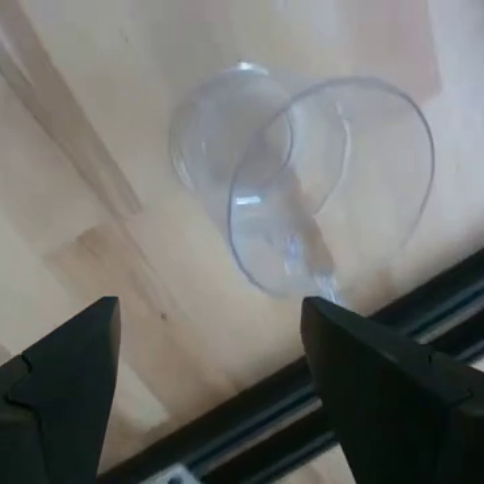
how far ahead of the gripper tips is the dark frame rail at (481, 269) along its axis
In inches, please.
approximately 6.2 inches

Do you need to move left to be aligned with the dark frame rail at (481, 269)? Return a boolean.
false

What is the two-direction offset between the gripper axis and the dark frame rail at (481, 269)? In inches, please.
right 7.1 inches / down 2.3 inches

